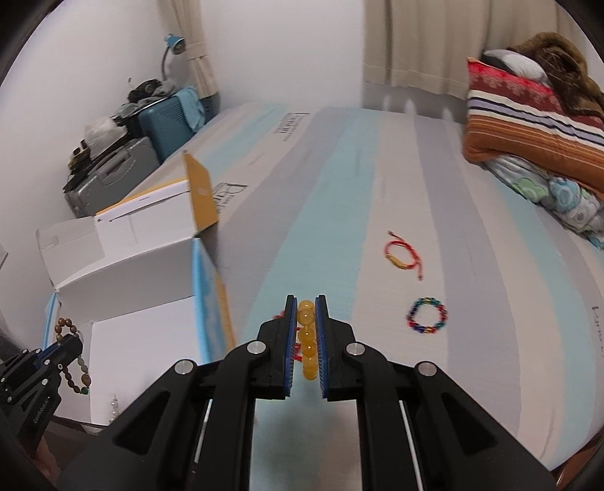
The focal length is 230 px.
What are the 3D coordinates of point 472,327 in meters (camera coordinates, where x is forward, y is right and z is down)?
(0.285, 0.262, 0.130)

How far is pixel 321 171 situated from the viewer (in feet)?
2.083

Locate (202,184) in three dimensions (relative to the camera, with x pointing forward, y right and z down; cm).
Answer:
(38.5, -19.3, -11.4)

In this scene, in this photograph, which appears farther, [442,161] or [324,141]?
[324,141]

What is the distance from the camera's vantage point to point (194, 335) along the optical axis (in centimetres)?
31.2

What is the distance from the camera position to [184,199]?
0.478 m

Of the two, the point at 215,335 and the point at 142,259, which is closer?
the point at 215,335

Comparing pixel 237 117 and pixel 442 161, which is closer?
pixel 442 161

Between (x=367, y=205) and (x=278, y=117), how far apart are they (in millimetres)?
722

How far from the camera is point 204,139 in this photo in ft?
2.866

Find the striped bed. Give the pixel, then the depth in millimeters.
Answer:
(340, 211), 502 millimeters

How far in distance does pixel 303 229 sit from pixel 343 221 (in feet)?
0.282

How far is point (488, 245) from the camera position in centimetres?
40.1

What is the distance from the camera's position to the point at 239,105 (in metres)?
1.125

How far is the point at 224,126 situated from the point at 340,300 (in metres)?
0.983

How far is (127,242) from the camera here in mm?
452

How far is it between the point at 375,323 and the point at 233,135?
2.994 feet

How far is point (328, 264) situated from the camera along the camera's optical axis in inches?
15.66

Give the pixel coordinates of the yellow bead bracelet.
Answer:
(308, 340)
